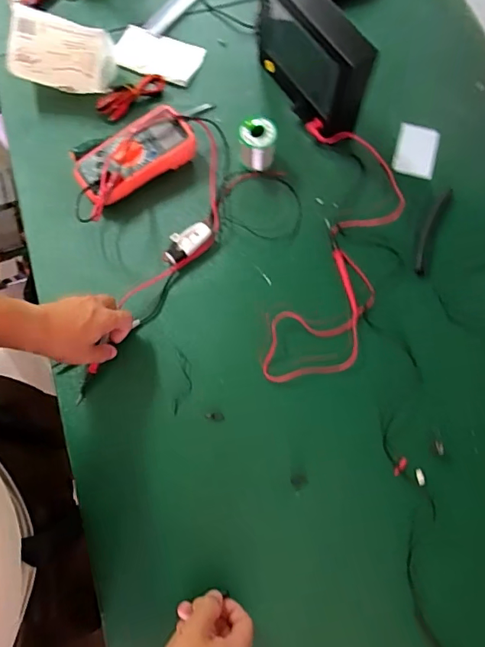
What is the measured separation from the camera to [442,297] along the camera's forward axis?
641mm

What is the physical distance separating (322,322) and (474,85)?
473mm

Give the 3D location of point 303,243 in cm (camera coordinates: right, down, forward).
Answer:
(8.6, -11.3, 66.3)

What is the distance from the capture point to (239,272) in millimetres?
657

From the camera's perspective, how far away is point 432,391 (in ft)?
1.944

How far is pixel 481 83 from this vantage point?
29.17 inches

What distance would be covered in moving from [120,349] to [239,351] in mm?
158

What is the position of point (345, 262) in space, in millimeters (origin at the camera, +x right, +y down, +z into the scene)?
(141, -84, 646)

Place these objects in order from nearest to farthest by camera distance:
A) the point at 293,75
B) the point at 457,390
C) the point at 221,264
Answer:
the point at 457,390 < the point at 221,264 < the point at 293,75

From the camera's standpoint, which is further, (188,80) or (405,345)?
(188,80)

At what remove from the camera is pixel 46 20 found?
66.2 centimetres

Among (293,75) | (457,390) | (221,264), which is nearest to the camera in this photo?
(457,390)

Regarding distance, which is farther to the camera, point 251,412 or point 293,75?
point 293,75

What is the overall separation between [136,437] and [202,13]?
2.333ft

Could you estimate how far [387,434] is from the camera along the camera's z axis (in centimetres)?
58.8

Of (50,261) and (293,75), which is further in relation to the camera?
(293,75)

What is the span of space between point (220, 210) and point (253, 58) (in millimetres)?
288

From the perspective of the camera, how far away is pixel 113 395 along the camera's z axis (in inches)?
23.73

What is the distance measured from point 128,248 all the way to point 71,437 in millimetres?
266

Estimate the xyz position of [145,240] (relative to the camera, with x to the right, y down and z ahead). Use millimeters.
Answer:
(-138, -119, 669)

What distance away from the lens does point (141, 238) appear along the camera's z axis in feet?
2.195

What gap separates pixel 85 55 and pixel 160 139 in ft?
0.547

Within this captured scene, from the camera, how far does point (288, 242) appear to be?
2.181 ft
